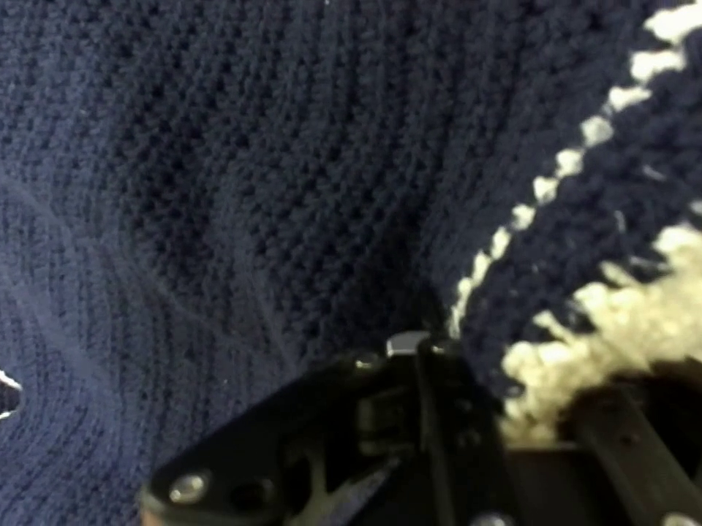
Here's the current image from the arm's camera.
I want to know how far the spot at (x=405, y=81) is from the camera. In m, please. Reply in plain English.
In this image, the depth of the spot at (x=405, y=81) is roughly 0.16 m.

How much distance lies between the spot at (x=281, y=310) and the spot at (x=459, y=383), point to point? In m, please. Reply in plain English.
Measured in 3D, the distance from the spot at (x=281, y=310) to the spot at (x=459, y=383) is 0.09 m.

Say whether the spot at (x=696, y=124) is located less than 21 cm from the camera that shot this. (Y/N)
Y.

